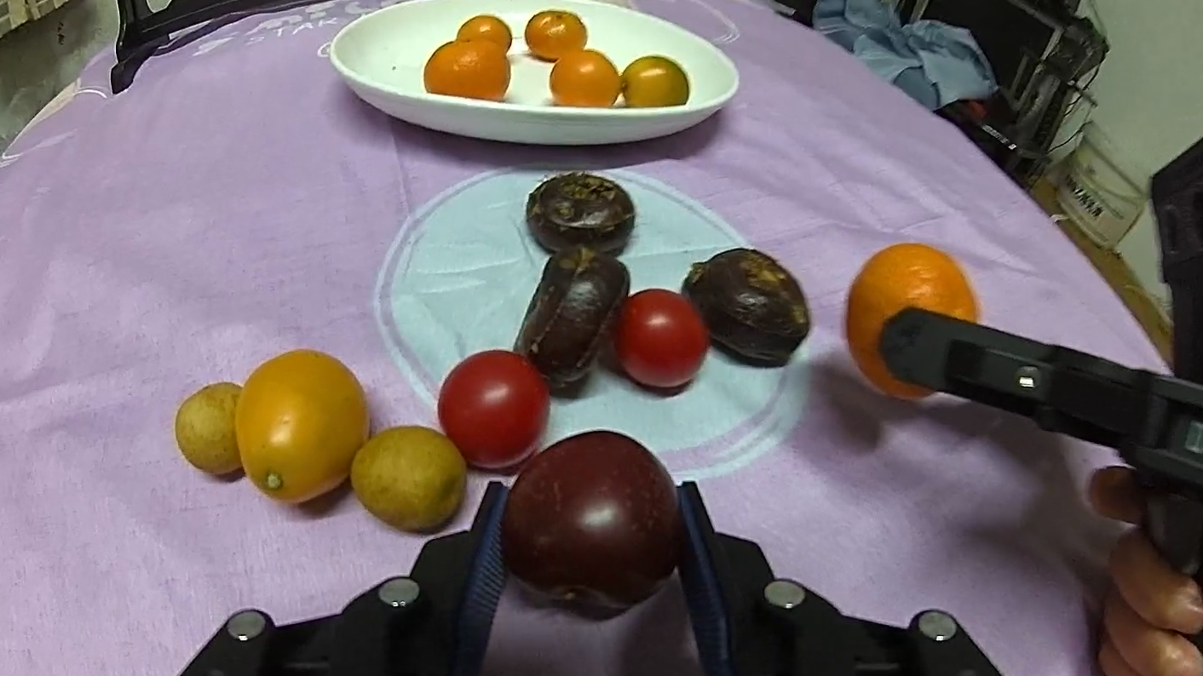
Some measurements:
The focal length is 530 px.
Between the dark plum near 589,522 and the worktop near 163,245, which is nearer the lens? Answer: the dark plum
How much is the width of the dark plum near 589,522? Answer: 3.7 cm
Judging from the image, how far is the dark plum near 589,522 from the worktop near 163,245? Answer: 22.3 cm
